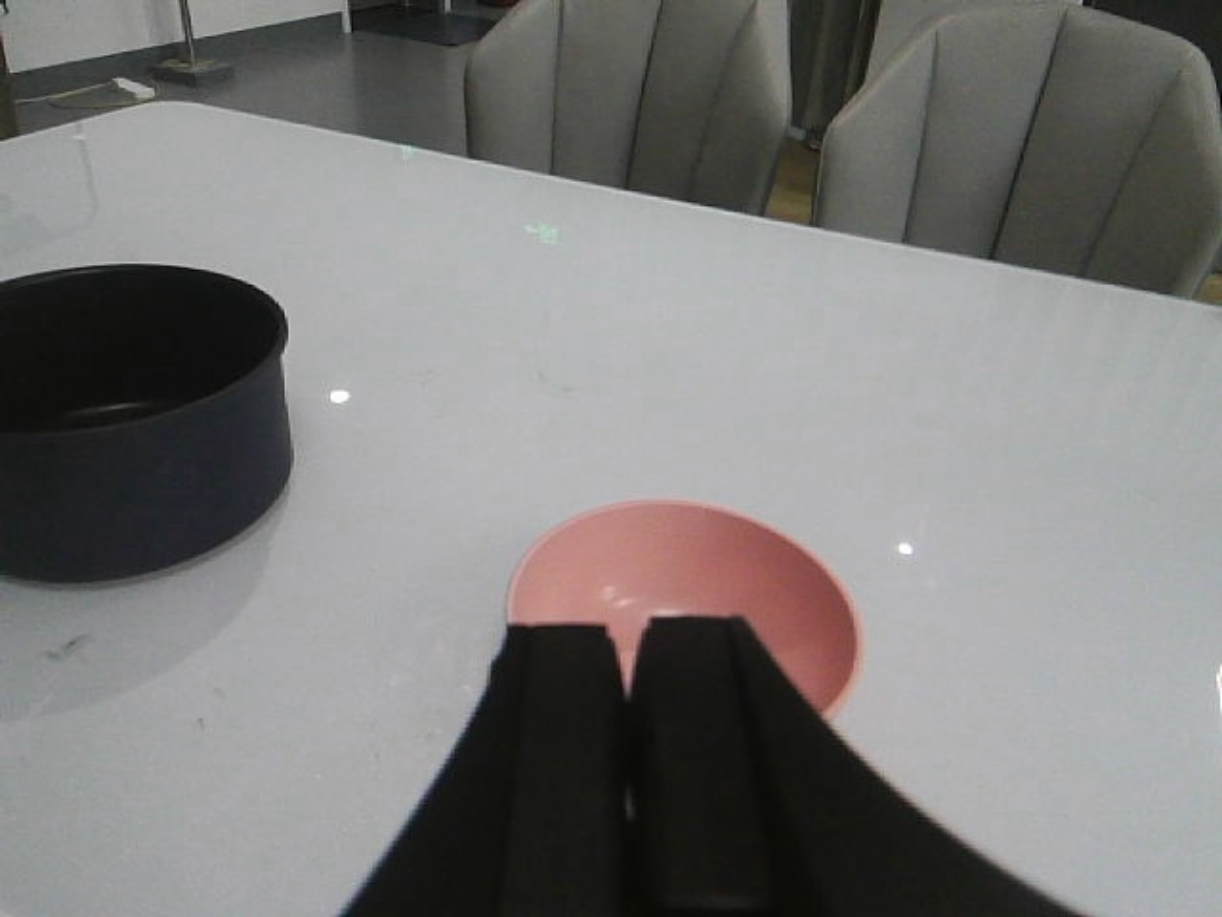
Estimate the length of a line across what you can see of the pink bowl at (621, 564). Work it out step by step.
Actual span ≈ 13.1 cm
Opposite edges: (518, 570), (856, 624)
Apparent span = √((856 - 518)² + (624 - 570)²) = 342 px
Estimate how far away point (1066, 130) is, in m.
1.169
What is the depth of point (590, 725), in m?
0.085
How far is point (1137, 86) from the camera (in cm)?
112.0
